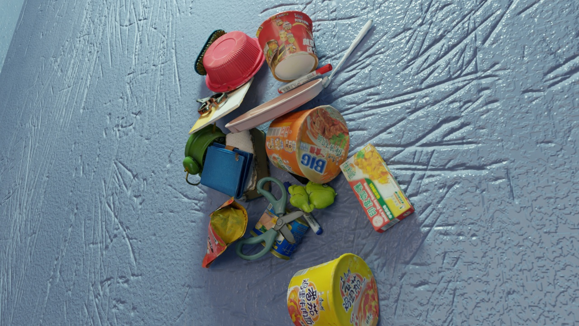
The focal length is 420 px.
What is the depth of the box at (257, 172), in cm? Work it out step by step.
Edge pixels: (243, 130), (256, 198)
Real size parallel to the image plane ≈ 16.2 cm
Size in the image = √((256 - 243)² + (198 - 130)²) = 69 px
Depth = focal length × real size / size in the image = 420 × 16.2 / 69 = 98.6 cm
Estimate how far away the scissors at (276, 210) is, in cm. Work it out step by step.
Edge pixels: (276, 178), (248, 260)
Real size parallel to the image plane ≈ 17.5 cm
Size in the image = √((276 - 248)² + (260 - 178)²) = 87 px
Depth = focal length × real size / size in the image = 420 × 17.5 / 87 = 84.5 cm
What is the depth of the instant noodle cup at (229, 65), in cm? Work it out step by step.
Edge pixels: (202, 60), (264, 60)
Real size parallel to the image plane ≈ 16.2 cm
Size in the image = 264 - 202 = 62 px
Depth = focal length × real size / size in the image = 420 × 16.2 / 62 = 109.7 cm
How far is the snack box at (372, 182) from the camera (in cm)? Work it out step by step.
Edge pixels: (353, 154), (397, 222)
Real size parallel to the image plane ≈ 15.0 cm
Size in the image = √((397 - 353)² + (222 - 154)²) = 81 px
Depth = focal length × real size / size in the image = 420 × 15.0 / 81 = 77.8 cm
